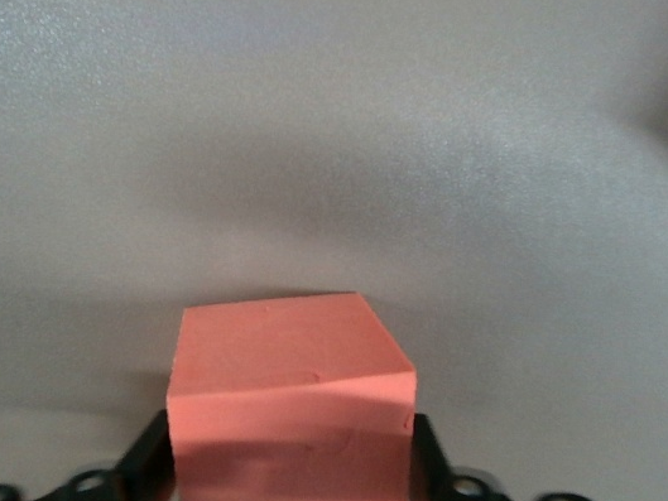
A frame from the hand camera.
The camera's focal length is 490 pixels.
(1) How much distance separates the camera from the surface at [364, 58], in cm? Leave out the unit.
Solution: 15.9
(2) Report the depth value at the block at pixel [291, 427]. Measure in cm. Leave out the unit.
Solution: 12.2
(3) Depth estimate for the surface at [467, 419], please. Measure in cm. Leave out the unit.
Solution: 20.7
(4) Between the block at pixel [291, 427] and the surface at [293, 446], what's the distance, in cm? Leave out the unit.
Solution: 0.6
